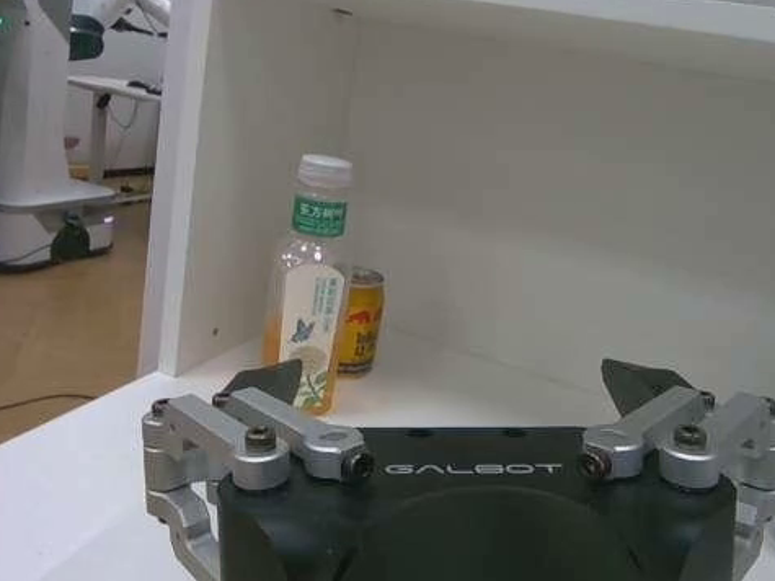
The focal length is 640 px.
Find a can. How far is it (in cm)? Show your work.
Position in the image: (364, 309)
Opposite edges: (353, 374), (371, 269)
Apparent size = √((371 − 353)² + (374 − 269)²) = 107 px
True size ≈ 9.7 cm
Distance = focal length × true size ÷ apparent size = 640 × 9.7 ÷ 107 = 58.0 cm
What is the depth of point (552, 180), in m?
0.64
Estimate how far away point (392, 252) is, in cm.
71.2
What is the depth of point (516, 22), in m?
0.47
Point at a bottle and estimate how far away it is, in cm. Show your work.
Position in the image: (310, 265)
Opposite edges: (270, 278), (346, 288)
Apparent size = √((346 − 270)² + (288 − 278)²) = 77 px
True size ≈ 5.9 cm
Distance = focal length × true size ÷ apparent size = 640 × 5.9 ÷ 77 = 49.0 cm
